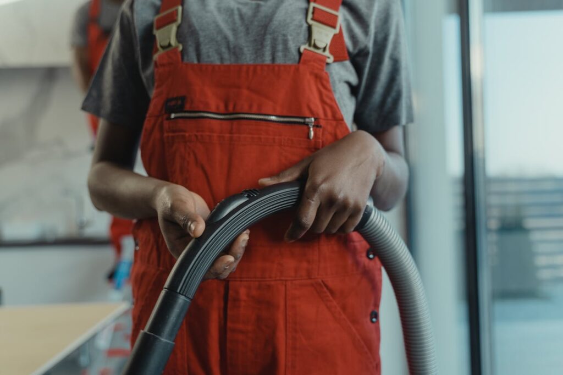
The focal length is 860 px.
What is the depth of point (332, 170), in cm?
94.4
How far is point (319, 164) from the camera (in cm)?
95.0
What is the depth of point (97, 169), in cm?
111.1
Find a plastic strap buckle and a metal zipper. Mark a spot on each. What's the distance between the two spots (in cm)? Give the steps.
Plastic strap buckle: at (167, 31), depth ≈ 102.9 cm
Metal zipper: at (249, 116), depth ≈ 98.7 cm
Difference in the image plane ≈ 14.6 cm
Depth difference = 102.9 − 98.7 = 4.2 cm
Total distance = √(difference in the image plane² + depth difference²) = √(14.6² + 4.2²) = 15.2 cm
